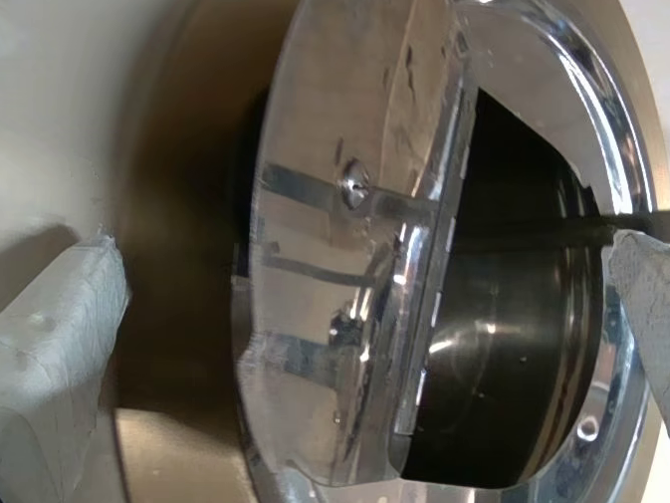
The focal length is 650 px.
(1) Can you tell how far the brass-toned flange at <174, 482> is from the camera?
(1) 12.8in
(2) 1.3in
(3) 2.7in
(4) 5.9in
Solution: 4
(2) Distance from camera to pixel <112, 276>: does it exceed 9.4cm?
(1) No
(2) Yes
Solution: 2
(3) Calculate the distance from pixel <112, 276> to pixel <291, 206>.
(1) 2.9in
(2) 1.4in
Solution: 2
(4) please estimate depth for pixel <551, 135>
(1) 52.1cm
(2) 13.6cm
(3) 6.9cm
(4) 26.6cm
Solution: 4
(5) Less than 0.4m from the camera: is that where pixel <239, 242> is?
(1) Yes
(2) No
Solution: 1
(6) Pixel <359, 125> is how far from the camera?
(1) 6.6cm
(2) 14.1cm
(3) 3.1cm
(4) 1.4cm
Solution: 2
